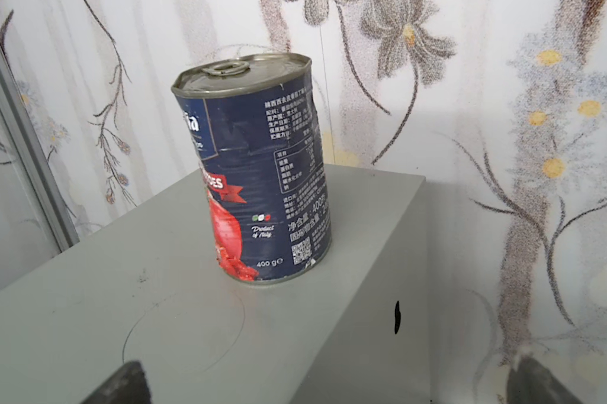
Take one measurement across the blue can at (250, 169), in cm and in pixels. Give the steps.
Physical size: about 6.5 cm
Endpoints: (203, 179), (322, 156)
Apparent size = sqrt((322 - 203)^2 + (179 - 156)^2) = 121 px
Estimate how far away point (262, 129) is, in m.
0.197
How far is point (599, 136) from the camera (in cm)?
35.8
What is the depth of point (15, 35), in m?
0.645
